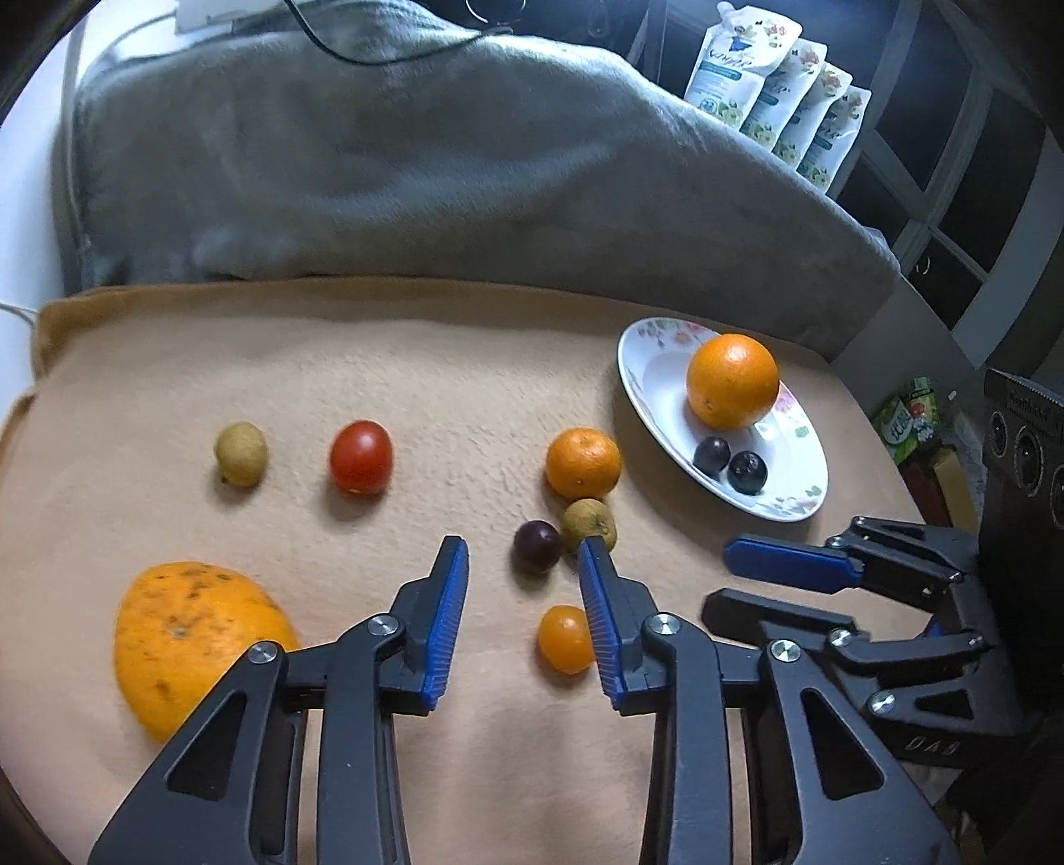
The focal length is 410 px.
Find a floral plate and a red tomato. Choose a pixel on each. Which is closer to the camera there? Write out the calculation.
Floral plate: pixel (656, 349), depth ≈ 27.9 cm
Red tomato: pixel (360, 458), depth ≈ 16.0 cm
Comparison: 16.0 < 27.9
Closer to the camera: red tomato
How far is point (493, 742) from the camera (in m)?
0.123
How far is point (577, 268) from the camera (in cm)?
26.8
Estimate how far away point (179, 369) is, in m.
0.177
